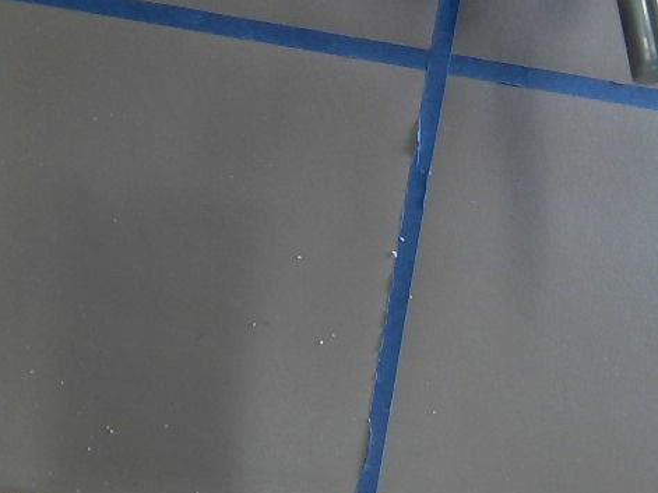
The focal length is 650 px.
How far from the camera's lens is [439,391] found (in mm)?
323

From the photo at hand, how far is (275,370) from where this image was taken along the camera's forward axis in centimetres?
32.0

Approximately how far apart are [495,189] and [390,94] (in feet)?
0.23

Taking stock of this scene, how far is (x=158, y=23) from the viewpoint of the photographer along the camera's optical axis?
0.31 metres

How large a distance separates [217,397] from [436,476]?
11.6cm

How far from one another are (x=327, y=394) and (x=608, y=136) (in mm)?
189

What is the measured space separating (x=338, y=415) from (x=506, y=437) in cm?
8.5

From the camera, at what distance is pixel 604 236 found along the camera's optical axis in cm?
32.0

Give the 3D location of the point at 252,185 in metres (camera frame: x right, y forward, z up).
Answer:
(-0.037, 0.314, 0.030)

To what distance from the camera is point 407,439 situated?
324 mm

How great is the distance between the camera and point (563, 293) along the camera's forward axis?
321 millimetres

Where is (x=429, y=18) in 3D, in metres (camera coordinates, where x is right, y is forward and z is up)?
(0.049, 0.311, 0.111)

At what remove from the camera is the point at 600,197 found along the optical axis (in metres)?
0.32

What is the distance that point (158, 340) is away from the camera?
31.8 cm

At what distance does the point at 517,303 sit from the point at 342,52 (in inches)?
5.93

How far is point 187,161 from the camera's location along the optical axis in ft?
1.03

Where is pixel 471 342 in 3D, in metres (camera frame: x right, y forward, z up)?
(0.071, 0.322, -0.048)

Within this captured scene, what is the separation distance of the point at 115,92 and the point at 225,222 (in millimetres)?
82
